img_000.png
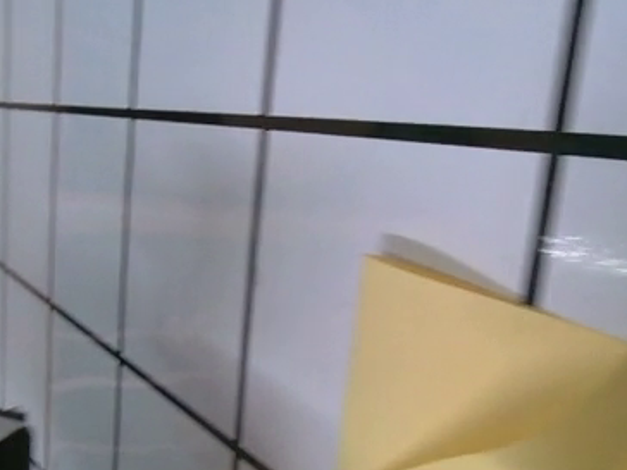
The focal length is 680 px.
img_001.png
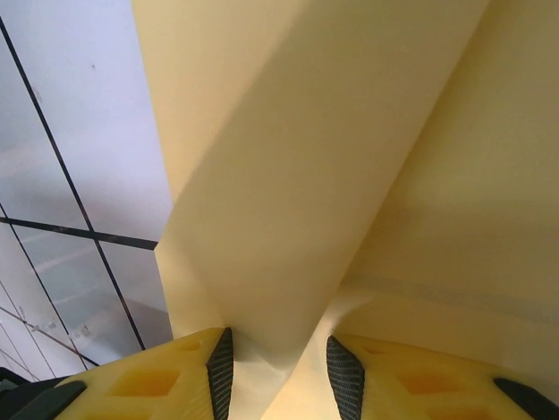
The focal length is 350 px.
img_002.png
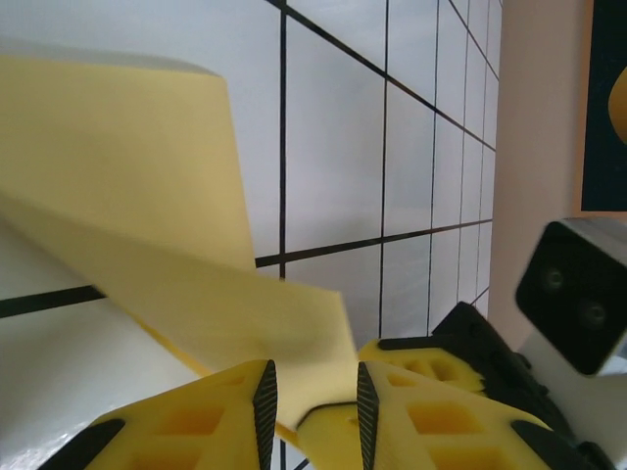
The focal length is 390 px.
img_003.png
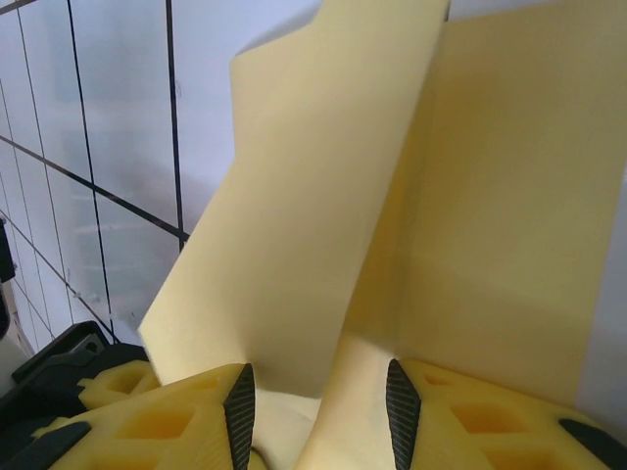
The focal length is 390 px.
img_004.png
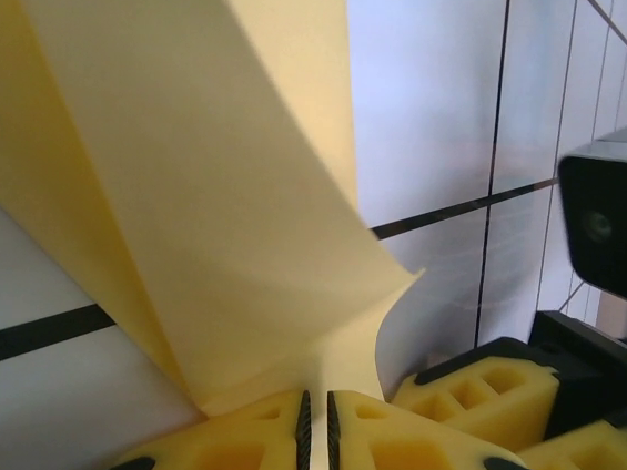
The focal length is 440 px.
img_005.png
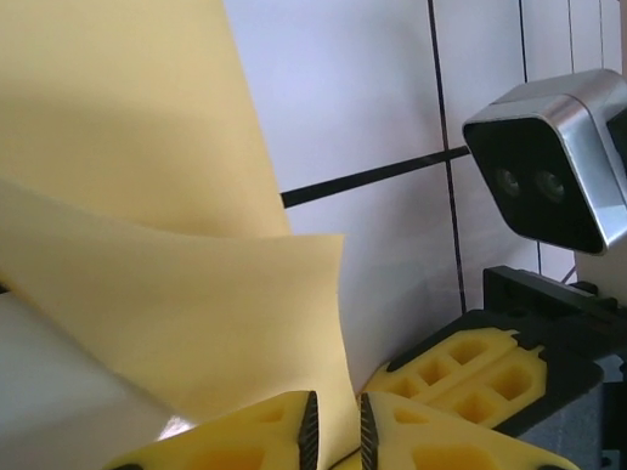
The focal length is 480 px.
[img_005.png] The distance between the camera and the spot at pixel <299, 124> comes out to 123mm.
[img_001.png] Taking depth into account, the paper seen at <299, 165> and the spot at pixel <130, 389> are 55mm apart.
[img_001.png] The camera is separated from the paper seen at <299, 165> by 72mm.
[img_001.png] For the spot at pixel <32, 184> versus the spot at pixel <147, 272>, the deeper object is the spot at pixel <32, 184>.
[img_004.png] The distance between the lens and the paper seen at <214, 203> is 74mm.
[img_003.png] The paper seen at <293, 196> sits 95mm from the camera.
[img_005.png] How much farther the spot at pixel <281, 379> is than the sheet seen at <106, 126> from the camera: 27mm.
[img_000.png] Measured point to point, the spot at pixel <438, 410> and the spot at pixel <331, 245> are 52mm apart.
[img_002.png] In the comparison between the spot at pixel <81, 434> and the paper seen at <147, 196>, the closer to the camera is the spot at pixel <81, 434>.
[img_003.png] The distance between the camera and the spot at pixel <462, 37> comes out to 68mm.
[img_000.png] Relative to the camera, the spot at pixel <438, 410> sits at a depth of 141mm.
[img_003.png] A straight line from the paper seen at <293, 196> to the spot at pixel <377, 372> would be 49mm long.
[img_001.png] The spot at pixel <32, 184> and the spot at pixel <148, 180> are 88mm apart.
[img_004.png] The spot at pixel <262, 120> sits 80mm from the camera.
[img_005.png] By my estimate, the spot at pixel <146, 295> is 91mm from the camera.
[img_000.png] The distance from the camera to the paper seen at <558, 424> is 117mm.
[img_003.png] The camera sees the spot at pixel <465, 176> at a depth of 73mm.
